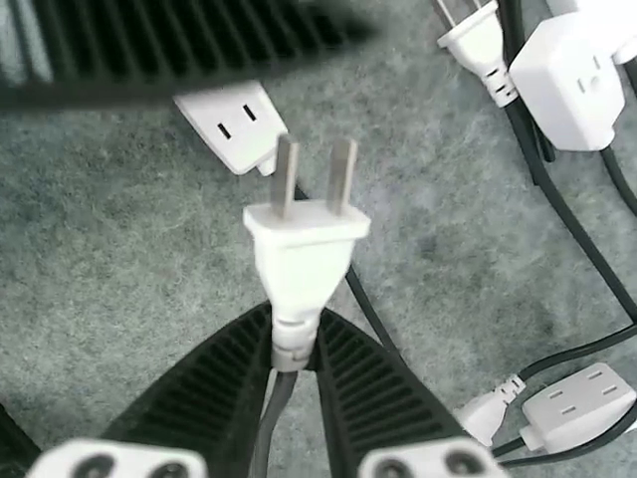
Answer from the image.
What's the distance to the corner socket located at (577, 403) from the camera position?

Depth: 21.7 cm.

Which one's nearer, the held plug located at (304, 244) or the white socket located at (231, 123)?

The held plug, it seems.

Estimate how far from the lens the point at (192, 139) is.

18.7 cm.

Give me the direct distance from the white socket located at (231, 123) to the corner socket located at (577, 403).

Roughly 20.4 cm in a straight line.

Please report the distance between the lens and the point at (402, 142).

Close to 19.4 cm.

Give me the range from the camera to the point at (300, 441).

Close to 23.1 cm.

In this image, which is closer: the point at (576, 213) or the point at (225, 371)?

The point at (225, 371), it seems.

i need the depth for the point at (471, 413)

22.6 cm or so.

